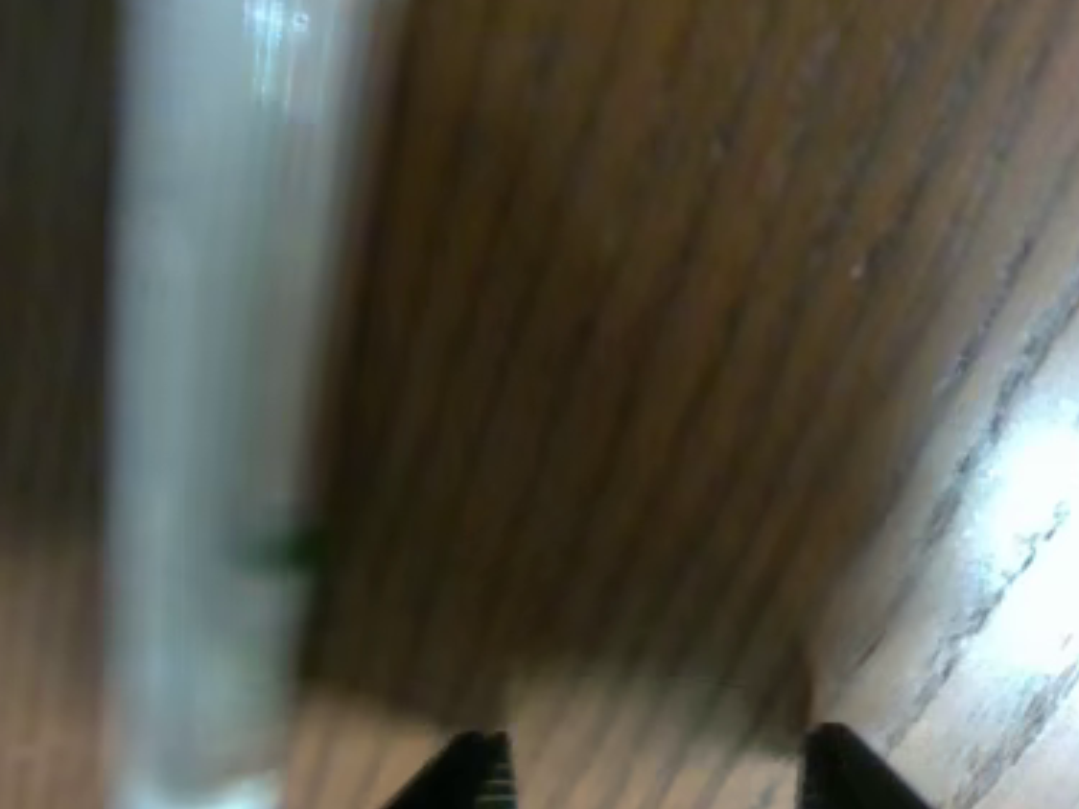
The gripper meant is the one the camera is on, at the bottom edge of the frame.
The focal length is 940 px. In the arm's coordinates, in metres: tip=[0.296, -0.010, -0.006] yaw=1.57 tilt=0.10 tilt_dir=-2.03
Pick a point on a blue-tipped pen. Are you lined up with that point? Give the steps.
Blue-tipped pen: pixel (214, 369)
Going straight down, the gripper lands at: (654, 735)
Error right in the image: about -0.043 m
Error up in the image: about 0.041 m
Image right, in the arm's axes = (cos(yaw), sin(yaw)) = (cos(1.57), sin(1.57)) = (0.001, 1.000)
Image up, in the arm's axes = (-sin(yaw), cos(yaw)) = (-1.000, 0.001)
Move = error right * image right + error up * image up = -0.043 * (0.001, 1.000) + 0.041 * (-1.000, 0.001) = (-0.041, -0.043) m
Goal = tip + move = (0.296, -0.010) + (-0.041, -0.043) = (0.255, -0.053) m
Distance to move = sqrt((-0.041)^2 + (-0.043)^2) = 0.059 m
Lined up (within 0.02 m)? 0.059 >= 0.02, so no
